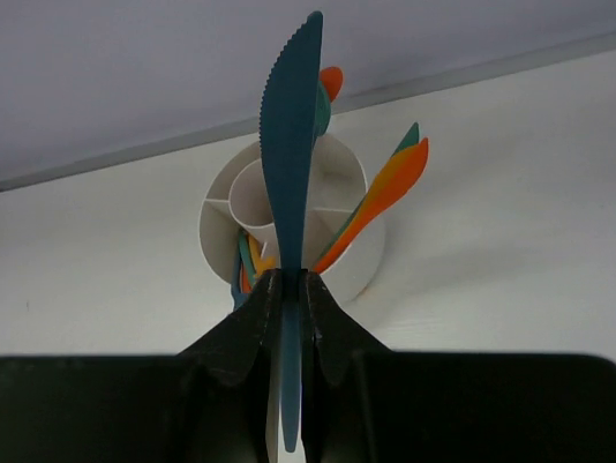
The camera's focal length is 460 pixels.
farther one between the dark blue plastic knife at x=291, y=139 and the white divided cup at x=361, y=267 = The white divided cup
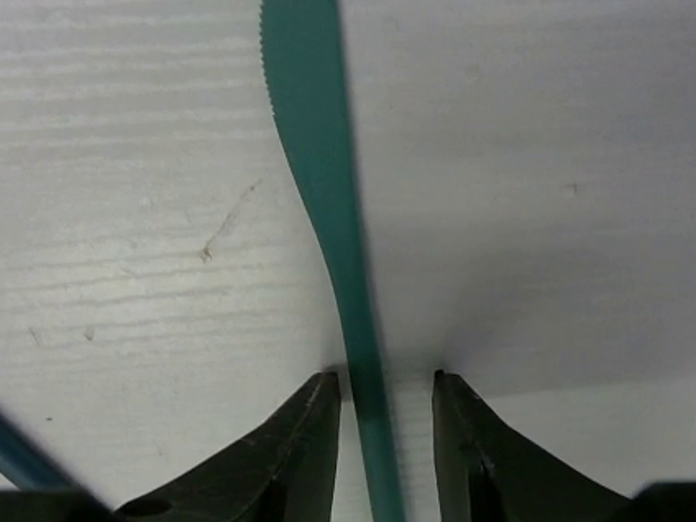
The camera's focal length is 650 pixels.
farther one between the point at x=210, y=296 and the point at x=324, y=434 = The point at x=210, y=296
